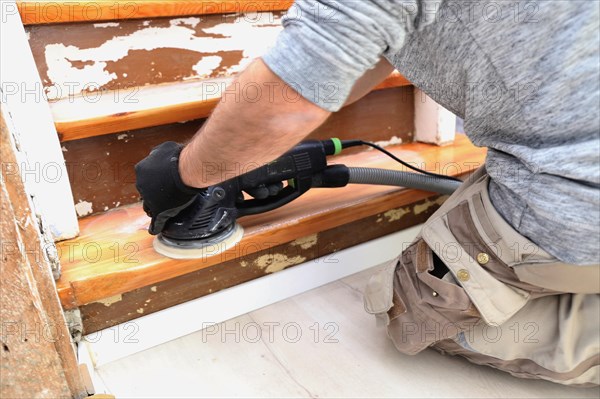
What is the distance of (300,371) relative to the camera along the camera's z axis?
97 centimetres

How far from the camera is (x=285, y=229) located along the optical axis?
1.10m

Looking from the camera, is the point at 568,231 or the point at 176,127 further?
the point at 176,127

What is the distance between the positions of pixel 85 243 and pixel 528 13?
921 mm

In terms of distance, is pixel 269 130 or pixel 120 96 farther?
pixel 120 96

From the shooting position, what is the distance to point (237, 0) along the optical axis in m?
1.16

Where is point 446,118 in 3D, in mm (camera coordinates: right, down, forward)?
(452, -250, 1473)

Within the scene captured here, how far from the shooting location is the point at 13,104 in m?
0.88

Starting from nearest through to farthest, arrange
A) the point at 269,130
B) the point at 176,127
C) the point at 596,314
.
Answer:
1. the point at 269,130
2. the point at 596,314
3. the point at 176,127

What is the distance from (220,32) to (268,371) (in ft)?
2.63

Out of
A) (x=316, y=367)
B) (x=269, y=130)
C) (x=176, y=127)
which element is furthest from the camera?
(x=176, y=127)

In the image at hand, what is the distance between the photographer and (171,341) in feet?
3.49

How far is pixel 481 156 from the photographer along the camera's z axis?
1.42 metres

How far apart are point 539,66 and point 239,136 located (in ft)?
1.34

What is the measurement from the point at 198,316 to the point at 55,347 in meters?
0.35

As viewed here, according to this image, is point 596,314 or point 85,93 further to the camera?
point 85,93

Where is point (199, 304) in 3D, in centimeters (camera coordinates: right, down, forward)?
(-23, 24, 108)

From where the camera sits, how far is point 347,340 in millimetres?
1042

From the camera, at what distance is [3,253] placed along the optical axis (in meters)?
0.67

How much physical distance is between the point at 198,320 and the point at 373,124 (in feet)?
2.52

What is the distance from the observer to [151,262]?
0.96m

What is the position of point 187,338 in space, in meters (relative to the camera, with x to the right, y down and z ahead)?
(-0.25, 0.31, 1.07)

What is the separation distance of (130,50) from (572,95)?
89 cm
